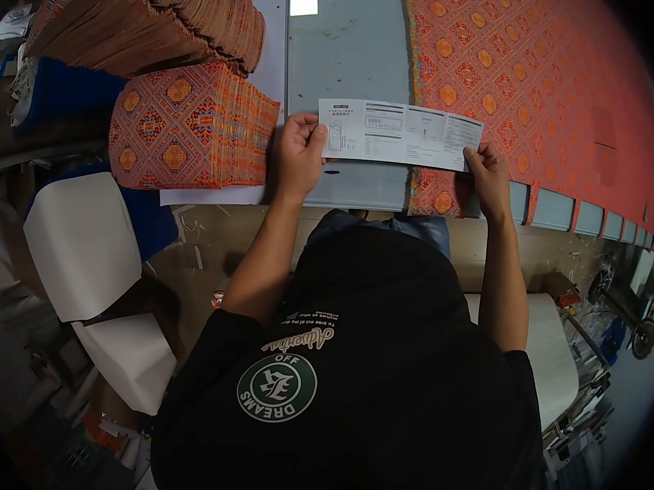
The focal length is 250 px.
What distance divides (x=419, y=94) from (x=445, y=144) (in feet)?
0.331

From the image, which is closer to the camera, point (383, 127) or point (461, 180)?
point (383, 127)

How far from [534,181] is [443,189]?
0.237 metres

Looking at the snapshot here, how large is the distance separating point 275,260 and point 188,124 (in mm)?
239

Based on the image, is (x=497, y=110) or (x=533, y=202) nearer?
(x=497, y=110)

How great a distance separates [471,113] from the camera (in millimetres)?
364

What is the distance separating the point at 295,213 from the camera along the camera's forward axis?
39.8 cm

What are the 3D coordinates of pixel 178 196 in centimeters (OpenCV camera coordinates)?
(-33.4, -11.0, 49.0)

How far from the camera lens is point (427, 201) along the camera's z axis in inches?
16.88

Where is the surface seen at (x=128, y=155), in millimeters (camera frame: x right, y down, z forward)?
(-290, -134, 267)

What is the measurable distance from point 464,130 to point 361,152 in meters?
0.190

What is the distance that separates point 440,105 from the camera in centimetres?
36.9

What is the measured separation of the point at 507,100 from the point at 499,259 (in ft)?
1.038

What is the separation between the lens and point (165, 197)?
49.0 cm

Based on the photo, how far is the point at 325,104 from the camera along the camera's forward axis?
341 millimetres

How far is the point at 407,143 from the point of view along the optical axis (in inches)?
14.84

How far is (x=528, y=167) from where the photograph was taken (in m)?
0.376

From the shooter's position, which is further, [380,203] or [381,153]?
[380,203]

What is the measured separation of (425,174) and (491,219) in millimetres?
144

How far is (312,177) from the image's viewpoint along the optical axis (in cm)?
38.4

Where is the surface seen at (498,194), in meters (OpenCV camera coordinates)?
(0.284, -0.080, 0.337)
